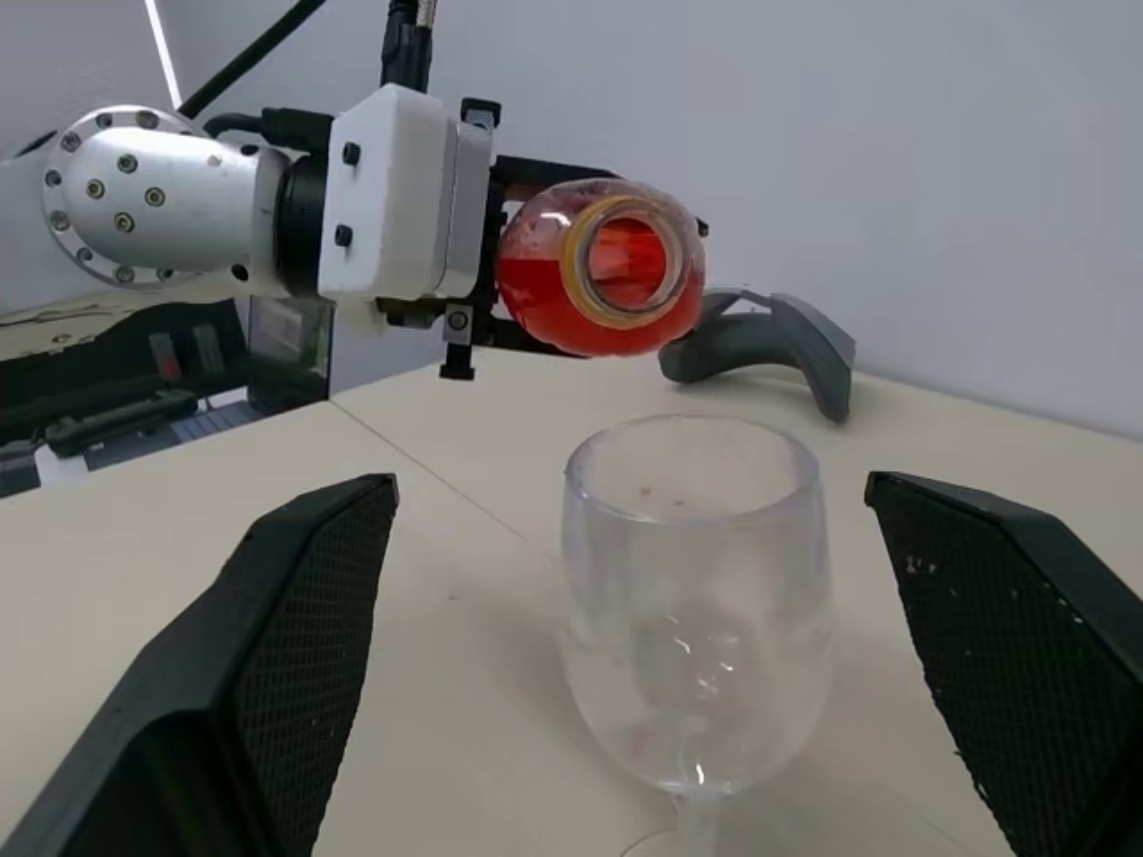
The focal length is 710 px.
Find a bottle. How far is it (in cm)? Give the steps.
Position in the image: (600, 268)
Edge pixels: (499, 267), (704, 267)
Size in the image = 704 - 499 = 205 px
True size ≈ 5.5 cm
Distance from the camera = focal length * true size / size in the image = 710 * 5.5 / 205 = 19.0 cm
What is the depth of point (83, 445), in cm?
89.8
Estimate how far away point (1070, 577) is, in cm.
6.6
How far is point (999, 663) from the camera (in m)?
0.07
